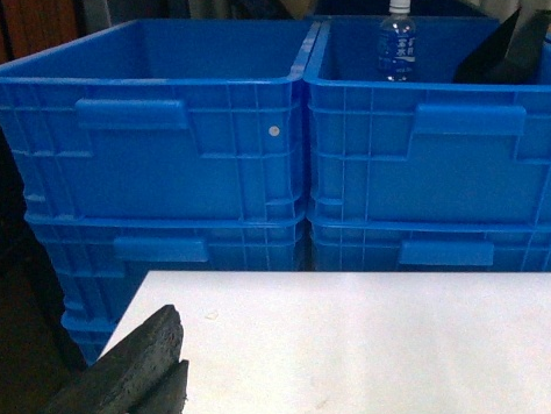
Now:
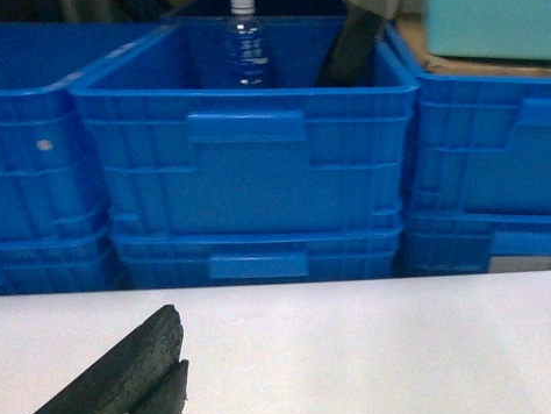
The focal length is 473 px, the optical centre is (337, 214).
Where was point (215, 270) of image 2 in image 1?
[404, 256]
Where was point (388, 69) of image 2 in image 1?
out of view
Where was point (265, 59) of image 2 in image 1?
[413, 58]
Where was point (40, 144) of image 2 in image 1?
[271, 130]
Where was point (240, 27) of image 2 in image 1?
[395, 26]
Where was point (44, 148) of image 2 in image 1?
[273, 134]
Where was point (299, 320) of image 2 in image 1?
[497, 307]
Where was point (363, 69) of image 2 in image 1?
[532, 69]
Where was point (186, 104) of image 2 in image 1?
[414, 96]
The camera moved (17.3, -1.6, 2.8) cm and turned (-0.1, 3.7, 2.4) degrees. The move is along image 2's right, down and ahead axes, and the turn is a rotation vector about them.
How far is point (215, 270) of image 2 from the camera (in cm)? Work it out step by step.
Match in image 1: (404, 256)
Lens distortion: small
Without the rotation = (404, 256) rotated by (0.1, -3.7, -2.4) degrees = (375, 253)
Disparity in x = 375 − 215 = 160 px
Pixels from centre = 375 − 337 = 38 px
Depth = (focal length × move right − pixels from centre × move ahead) ÷ disparity = (473 × 17.3 − 38 × 2.8) ÷ 160 = (8182.9 − 106.4) ÷ 160 = 8076.5 ÷ 160 = 50.5 cm
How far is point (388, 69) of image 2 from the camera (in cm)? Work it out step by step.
Match in image 1: out of view, so can't triangulate
Depth ≈ 51.2 cm
